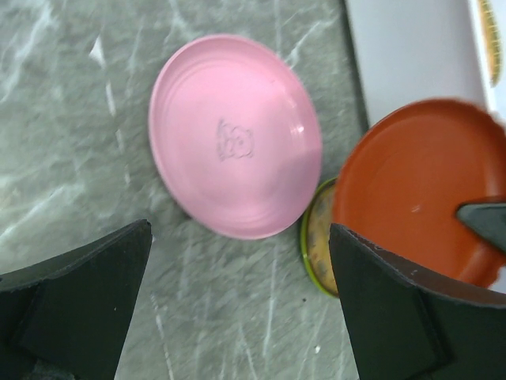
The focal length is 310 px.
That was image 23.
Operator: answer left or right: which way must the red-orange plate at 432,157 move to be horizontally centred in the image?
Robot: Left
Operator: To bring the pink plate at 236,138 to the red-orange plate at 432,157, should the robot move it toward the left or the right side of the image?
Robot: Right
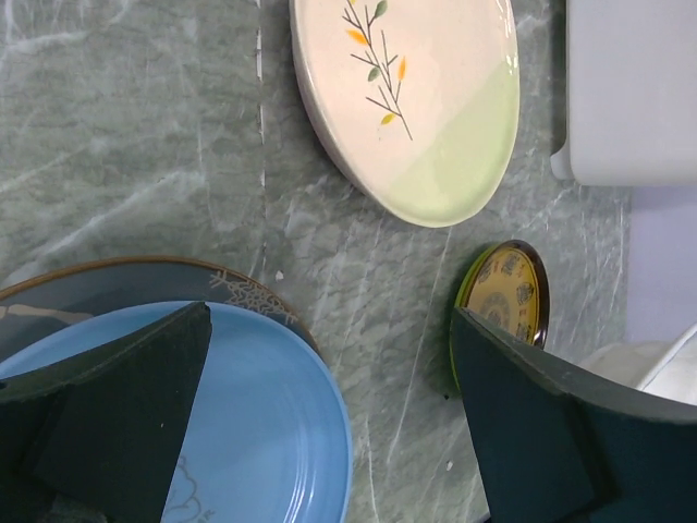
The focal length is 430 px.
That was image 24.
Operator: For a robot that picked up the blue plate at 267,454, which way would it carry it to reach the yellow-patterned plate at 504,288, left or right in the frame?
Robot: Right
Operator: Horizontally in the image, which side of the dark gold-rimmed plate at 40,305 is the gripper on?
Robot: Right
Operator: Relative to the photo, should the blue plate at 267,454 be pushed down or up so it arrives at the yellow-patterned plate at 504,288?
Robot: Up
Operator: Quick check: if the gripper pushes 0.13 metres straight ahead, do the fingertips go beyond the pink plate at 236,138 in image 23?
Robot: No
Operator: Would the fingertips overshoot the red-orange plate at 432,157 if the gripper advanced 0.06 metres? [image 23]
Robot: No
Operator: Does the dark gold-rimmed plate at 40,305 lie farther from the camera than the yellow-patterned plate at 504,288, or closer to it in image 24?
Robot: Closer
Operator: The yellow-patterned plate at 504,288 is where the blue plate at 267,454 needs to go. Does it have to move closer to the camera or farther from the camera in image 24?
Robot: Farther
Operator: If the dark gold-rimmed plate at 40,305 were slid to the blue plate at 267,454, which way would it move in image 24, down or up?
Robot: Down
